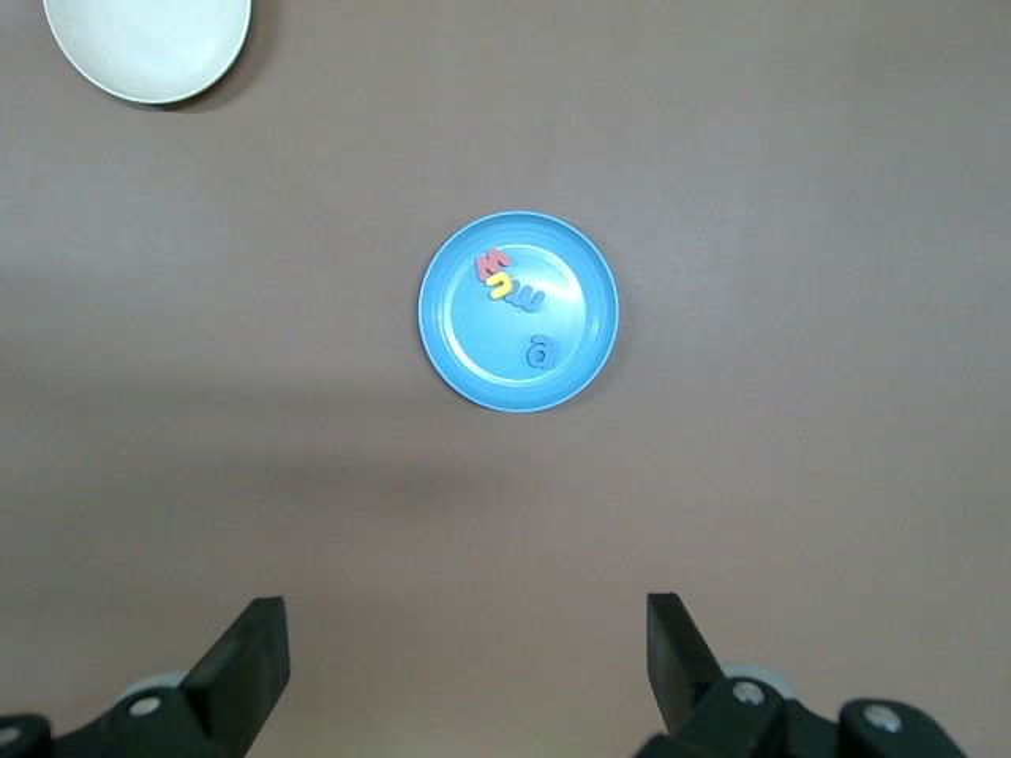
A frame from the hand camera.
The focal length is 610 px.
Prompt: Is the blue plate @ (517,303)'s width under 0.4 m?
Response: Yes.

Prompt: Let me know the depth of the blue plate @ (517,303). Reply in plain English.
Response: The blue plate @ (517,303) has a depth from the camera of 0.623 m.

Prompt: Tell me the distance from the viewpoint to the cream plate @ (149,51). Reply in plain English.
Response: The cream plate @ (149,51) lies at roughly 0.597 m from the camera.

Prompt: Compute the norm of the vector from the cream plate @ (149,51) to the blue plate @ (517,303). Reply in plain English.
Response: Between the cream plate @ (149,51) and the blue plate @ (517,303), the distance is 0.440 m.

